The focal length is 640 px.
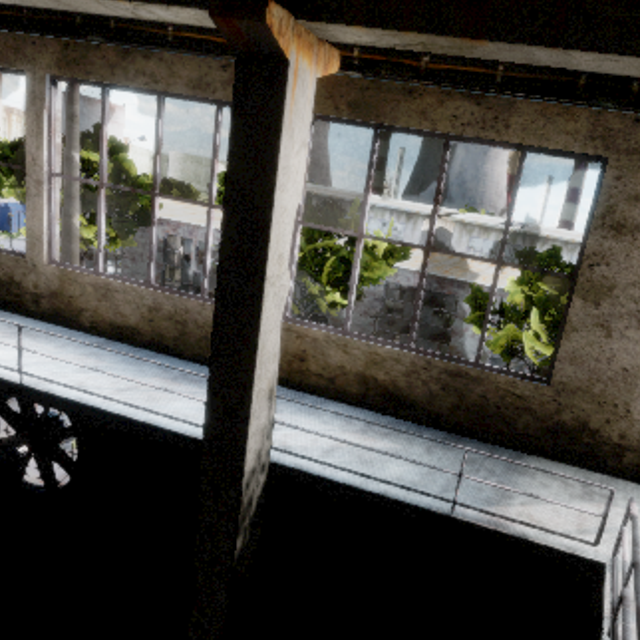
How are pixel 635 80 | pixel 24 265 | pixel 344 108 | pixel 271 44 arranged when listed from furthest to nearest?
pixel 24 265, pixel 344 108, pixel 635 80, pixel 271 44

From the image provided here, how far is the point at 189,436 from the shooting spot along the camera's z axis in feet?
22.2

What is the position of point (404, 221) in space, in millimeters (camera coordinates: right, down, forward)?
(7171, -7489, 53465)

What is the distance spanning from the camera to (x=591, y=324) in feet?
23.8

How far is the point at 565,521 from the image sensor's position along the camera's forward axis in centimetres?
577

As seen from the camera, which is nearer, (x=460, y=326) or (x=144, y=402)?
(x=144, y=402)

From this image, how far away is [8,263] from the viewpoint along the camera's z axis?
11.0m

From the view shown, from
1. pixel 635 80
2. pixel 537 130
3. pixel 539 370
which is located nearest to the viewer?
pixel 635 80

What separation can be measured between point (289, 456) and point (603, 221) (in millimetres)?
4381

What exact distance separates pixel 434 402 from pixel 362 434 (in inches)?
46.8

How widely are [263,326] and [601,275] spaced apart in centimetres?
406

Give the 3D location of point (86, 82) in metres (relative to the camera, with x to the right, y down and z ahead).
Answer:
(-3.15, -3.15, 10.13)

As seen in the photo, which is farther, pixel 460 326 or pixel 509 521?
pixel 460 326

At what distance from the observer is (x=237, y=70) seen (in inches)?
217

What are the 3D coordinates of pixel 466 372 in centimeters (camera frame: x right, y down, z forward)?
(189, 71, 796)

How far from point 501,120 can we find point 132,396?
535 centimetres

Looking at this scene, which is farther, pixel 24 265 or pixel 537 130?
pixel 24 265

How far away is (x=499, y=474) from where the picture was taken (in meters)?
6.84

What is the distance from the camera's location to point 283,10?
5124 millimetres

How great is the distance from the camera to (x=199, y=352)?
31.7 ft

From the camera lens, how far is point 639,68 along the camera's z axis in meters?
4.48

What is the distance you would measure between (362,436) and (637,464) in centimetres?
335

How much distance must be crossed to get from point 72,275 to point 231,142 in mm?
5833
